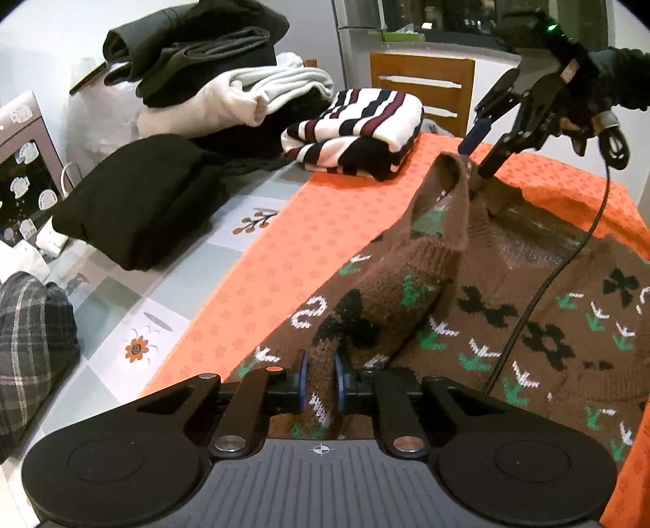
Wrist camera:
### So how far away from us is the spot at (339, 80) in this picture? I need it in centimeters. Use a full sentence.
From the lens, the spot at (339, 80) is about 112.9 cm away.

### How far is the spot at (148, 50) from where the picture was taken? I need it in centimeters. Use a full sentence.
The distance from the camera to the spot at (148, 50) is 26.4 cm.

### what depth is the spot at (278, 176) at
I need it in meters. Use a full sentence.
The spot at (278, 176) has a depth from the camera of 0.434 m.

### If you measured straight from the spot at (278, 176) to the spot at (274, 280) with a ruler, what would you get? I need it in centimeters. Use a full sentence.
The estimated distance from the spot at (274, 280) to the spot at (278, 176) is 22.2 cm.

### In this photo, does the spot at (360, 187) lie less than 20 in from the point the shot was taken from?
Yes.

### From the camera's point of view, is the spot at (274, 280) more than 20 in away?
No.

